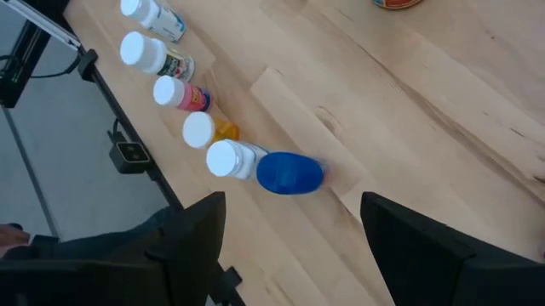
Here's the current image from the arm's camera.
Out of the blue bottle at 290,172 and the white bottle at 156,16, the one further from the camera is the white bottle.
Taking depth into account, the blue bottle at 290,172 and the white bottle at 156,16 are 31.3 centimeters apart.
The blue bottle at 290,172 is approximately 3.9 centimeters in width.
